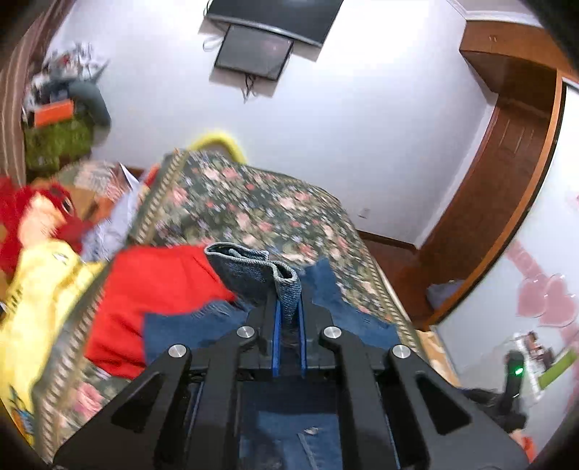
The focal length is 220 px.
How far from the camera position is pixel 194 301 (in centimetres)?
31.6

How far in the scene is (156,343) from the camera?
22.7cm

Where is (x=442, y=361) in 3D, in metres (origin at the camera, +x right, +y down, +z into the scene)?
(0.383, 0.321, 0.392)

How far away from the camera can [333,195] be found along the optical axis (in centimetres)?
169.1

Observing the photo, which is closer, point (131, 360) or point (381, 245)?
point (131, 360)

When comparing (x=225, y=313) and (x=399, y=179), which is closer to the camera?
(x=225, y=313)

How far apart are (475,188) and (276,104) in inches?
73.98

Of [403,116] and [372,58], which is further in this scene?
[403,116]

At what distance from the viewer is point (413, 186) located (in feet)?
5.72

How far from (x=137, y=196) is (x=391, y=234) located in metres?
2.13

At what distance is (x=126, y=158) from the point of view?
120.3 cm

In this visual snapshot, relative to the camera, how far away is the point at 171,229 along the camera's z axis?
481mm

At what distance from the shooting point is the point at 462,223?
1628 mm

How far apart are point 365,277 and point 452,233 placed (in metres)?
1.71

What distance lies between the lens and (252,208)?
0.65 meters

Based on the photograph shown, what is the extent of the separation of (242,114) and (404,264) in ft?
6.11

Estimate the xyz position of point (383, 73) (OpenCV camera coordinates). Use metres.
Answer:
(0.640, -1.111, 1.138)

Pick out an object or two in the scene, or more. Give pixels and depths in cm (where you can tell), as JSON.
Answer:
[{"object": "dark screen", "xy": [253, 50], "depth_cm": 92.8}, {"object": "wooden door", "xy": [507, 162]}, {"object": "red garment", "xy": [155, 289], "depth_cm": 30.4}, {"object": "yellow cloth", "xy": [40, 289]}]
